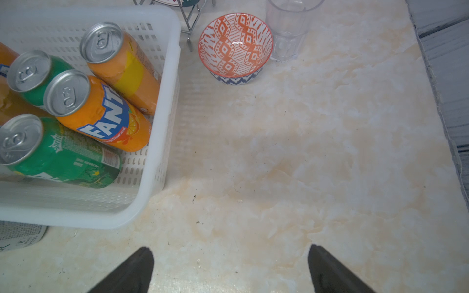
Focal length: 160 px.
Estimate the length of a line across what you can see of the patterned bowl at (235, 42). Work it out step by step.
True size ~ 11.5 cm
Edge pixels: (214, 77), (255, 16)
Size in pixels = sqrt((255 - 214)**2 + (77 - 16)**2) = 73 px
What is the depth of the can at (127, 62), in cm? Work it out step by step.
True size ~ 5.9 cm
Edge pixels: (110, 85), (140, 47)
Size in pixels = sqrt((140 - 110)**2 + (85 - 47)**2) = 48 px
Depth = focal length * true size / size in pixels = 160 * 5.9 / 48 = 19.7 cm
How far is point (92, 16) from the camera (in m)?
0.233
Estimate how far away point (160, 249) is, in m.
0.242
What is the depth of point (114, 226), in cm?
15.1
